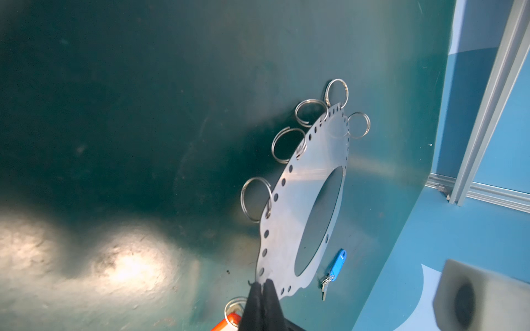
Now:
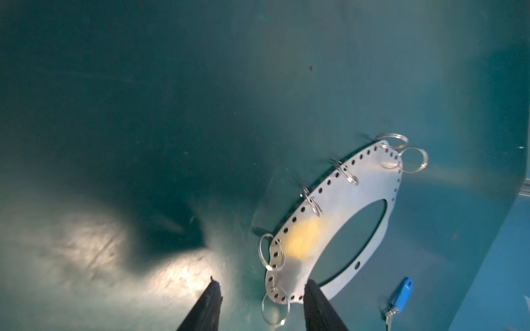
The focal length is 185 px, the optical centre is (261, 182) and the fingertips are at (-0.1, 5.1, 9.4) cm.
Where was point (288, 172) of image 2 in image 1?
[227, 114]
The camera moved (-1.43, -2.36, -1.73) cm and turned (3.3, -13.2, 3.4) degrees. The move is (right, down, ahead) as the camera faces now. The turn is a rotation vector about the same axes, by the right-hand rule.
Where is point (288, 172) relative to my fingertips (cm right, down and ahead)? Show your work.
In image 1: (227, 114)
Lens distortion: small
Without the rotation = (227, 114) rotated by (-3.3, 13.2, -3.4) degrees = (267, 128)
Disparity in y = 128 − 172 = -44 px
Pixels from centre = 128 − 182 = -54 px
Depth = (focal length × move down − pixels from centre × move ahead) / disparity = (185 × (-2.36) − (-54) × (-1.73)) / (-44) = (-436.6 − 93.42) / (-44) = -530.02 / (-44) = 12.0 cm
Right of the camera = (x − centre x) × depth / focal length = (288 − 261) × 12.0 / 185 = 1.8 cm
Down from the camera = (y − centre y) × depth / focal length = (172 − 182) × 12.0 / 185 = -0.6 cm
Offset = (right, down, depth) − fingertips = (1.8, -0.6, 12.0) − (-0.1, 5.1, 9.4) = (1.9, -5.7, 2.6) cm
Would the fingertips close on that exact spot? no
